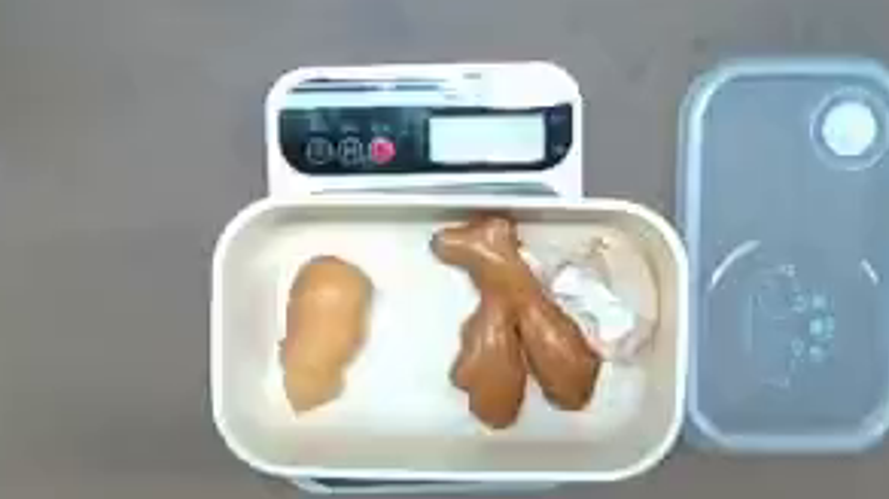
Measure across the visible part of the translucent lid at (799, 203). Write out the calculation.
Real span ≈ 19.3 cm
Edge pixels: (799, 59), (799, 451)
Apparent span = 451 − 59 = 392 px
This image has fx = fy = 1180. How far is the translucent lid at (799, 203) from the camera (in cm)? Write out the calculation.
Distance from the camera = focal length × real span / apparent span = 1180 × 19.3 / 392 = 58.1 cm
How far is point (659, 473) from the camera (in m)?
0.59
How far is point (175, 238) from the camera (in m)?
0.58
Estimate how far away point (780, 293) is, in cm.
58.2
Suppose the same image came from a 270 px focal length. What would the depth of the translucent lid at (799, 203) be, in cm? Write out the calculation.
Distance from the camera = focal length × real span / apparent span = 270 × 19.3 / 392 = 13.3 cm
